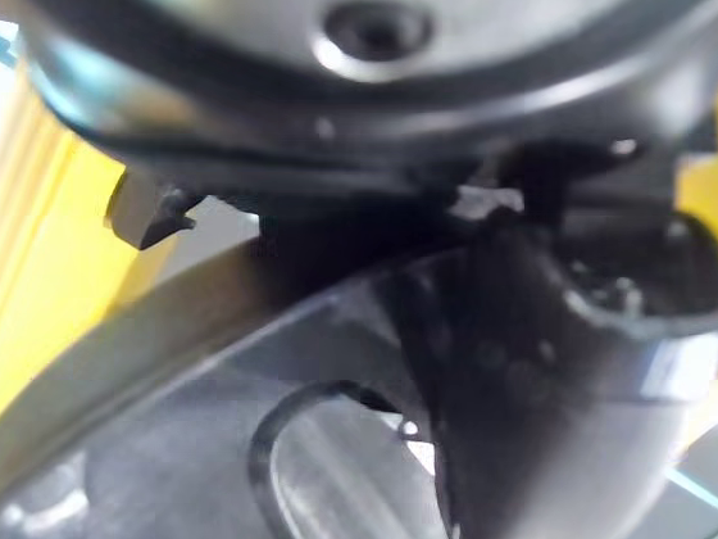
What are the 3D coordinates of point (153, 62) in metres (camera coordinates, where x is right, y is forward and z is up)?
(-0.023, 0.047, 0.023)

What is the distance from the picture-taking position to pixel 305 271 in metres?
0.068

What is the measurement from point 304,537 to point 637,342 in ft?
0.256

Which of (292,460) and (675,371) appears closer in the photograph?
(675,371)

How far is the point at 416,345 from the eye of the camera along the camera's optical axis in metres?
0.069

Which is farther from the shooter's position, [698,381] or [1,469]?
[1,469]

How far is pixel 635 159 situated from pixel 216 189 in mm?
59

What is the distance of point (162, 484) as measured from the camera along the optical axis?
0.072 m

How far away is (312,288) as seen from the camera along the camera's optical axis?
65mm

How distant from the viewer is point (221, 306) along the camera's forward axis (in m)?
0.068

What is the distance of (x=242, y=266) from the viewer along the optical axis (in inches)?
2.82

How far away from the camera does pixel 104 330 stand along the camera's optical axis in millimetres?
71

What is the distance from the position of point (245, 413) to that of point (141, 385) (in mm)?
19

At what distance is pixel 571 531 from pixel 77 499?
83 mm

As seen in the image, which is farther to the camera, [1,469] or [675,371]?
[1,469]

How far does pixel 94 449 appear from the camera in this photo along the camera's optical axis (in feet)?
0.209

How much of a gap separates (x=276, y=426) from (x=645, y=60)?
0.078 m

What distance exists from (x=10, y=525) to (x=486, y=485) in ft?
0.261

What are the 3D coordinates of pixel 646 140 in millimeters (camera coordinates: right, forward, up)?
(35, 46, 16)

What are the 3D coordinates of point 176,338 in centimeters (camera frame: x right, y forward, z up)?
(-3.1, 6.6, -1.2)

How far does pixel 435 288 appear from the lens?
2.57 inches
